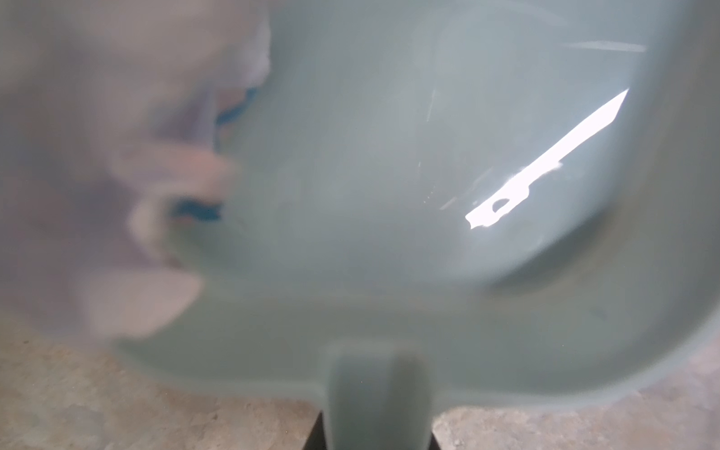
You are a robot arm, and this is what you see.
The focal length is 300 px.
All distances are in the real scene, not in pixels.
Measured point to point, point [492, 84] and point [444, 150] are 1.6 cm apart.
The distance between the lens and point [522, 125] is 6.8 cm.
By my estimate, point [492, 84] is 6.6 cm from the camera.
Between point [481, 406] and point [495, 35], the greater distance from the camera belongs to point [481, 406].
